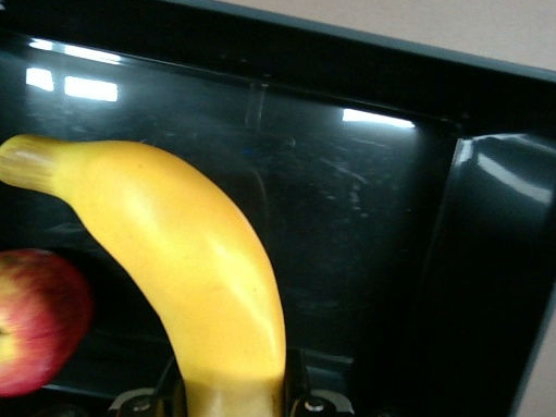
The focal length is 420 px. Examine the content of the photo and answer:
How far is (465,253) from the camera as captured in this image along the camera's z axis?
23.4 centimetres

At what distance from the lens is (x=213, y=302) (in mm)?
124

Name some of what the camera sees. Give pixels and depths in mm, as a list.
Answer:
- apple (5, 322): 193 mm
- box wall (523, 235): 193 mm
- banana (184, 278): 123 mm

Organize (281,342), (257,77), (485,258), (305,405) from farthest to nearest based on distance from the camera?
(257,77) → (485,258) → (281,342) → (305,405)

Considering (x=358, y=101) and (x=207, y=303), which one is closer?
(x=207, y=303)

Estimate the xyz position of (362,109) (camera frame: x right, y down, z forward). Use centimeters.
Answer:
(4.9, -5.7, 24.8)

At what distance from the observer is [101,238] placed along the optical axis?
0.13 metres

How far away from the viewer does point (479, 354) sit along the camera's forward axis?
20.9 cm

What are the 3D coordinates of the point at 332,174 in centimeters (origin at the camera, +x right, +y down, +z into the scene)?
(3.2, -2.0, 25.4)

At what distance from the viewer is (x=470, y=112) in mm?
233

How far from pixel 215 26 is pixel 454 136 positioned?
157mm

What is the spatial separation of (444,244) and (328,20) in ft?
0.48

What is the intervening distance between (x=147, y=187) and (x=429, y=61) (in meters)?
0.11

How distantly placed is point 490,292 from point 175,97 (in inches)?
7.74

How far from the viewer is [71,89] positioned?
239 mm

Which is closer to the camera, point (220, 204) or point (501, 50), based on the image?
point (220, 204)

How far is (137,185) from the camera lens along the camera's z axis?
0.12 m

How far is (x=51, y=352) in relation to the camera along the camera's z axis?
202 mm
